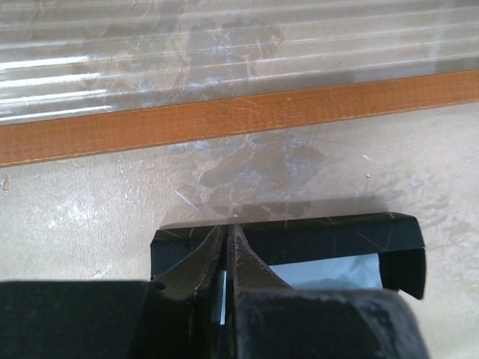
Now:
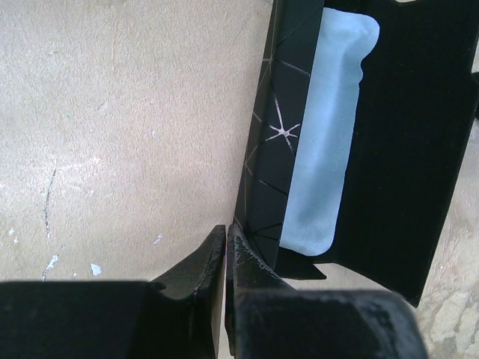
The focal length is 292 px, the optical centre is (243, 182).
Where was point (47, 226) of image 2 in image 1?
out of view
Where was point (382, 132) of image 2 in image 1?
out of view
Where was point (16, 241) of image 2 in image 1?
out of view
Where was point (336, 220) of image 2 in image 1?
out of view
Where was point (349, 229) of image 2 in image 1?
out of view
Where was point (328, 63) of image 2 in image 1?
hidden
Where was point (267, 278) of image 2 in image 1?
on the gripper
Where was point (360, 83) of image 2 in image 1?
hidden
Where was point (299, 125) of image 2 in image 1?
out of view
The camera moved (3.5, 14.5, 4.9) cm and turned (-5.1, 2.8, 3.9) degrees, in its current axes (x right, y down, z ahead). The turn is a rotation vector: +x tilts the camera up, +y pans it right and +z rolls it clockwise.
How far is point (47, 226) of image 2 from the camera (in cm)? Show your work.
Match in image 1: out of view, so can't triangulate
Depth ≈ 15.2 cm
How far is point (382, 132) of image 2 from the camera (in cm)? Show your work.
Match in image 1: out of view, so can't triangulate
Depth ≈ 16.9 cm
